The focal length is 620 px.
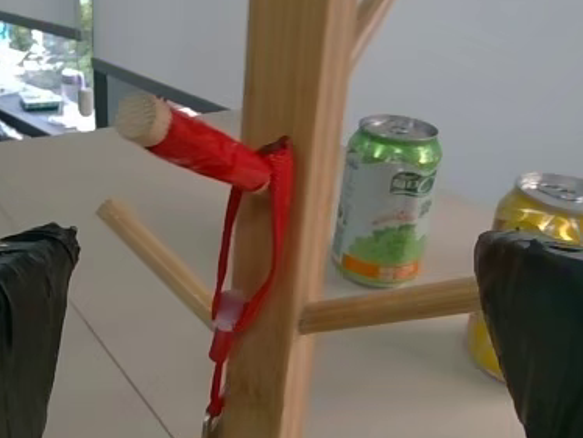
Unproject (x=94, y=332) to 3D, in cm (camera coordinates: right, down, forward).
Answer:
(-11.7, 6.8, 35.6)

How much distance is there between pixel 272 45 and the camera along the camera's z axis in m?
0.144

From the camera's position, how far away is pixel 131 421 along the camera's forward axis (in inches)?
11.84

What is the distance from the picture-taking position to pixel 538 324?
8.6 cm

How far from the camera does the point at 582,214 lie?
0.327 m

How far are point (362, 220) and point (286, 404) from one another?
0.237 meters

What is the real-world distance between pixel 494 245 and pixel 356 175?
1.001 ft

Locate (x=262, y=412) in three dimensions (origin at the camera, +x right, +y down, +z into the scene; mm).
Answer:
(-9, 56, 180)

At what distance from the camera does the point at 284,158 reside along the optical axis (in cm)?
14.9

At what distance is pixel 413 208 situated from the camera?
1.356 feet

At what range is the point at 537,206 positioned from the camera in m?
0.339

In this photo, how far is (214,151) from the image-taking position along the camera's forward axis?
12.3 centimetres

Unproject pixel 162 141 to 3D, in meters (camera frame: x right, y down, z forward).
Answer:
(-0.023, -0.014, 0.109)

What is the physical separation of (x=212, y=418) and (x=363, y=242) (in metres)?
0.238

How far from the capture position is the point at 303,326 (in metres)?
0.170

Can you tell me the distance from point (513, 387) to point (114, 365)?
0.278 meters
